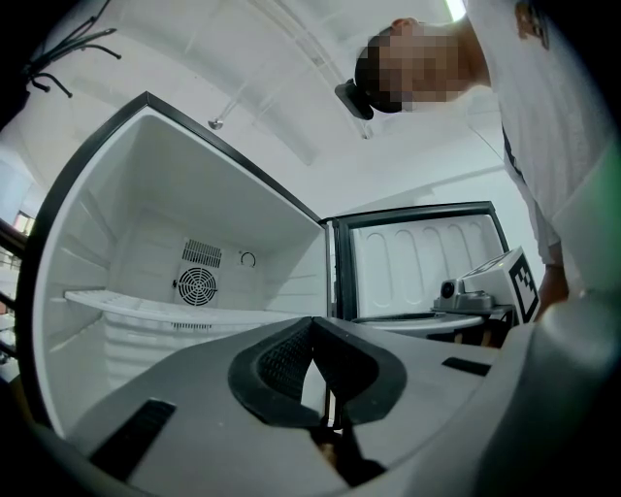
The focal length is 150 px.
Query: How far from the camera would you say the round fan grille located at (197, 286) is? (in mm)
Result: around 270 millimetres
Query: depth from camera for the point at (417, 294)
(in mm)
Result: around 241 millimetres
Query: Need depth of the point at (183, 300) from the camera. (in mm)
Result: around 241 millimetres
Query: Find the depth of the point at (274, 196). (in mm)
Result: around 255 millimetres
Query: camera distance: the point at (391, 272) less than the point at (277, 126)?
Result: yes
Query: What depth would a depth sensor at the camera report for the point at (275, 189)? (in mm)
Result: around 251 millimetres
